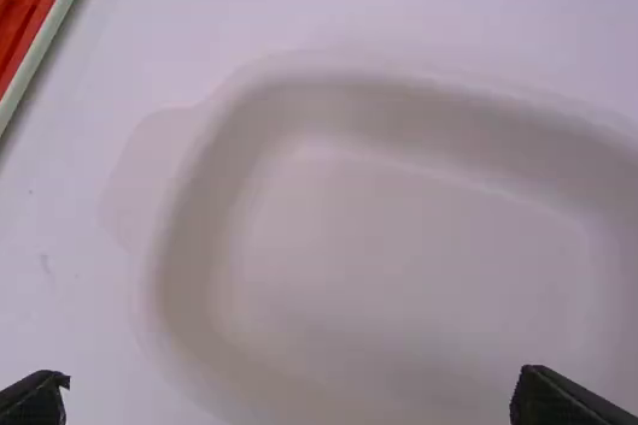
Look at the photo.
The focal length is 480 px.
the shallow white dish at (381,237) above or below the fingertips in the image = above
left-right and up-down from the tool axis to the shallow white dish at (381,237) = 4 centimetres right; 2 centimetres down
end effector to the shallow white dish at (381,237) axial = 11 centimetres
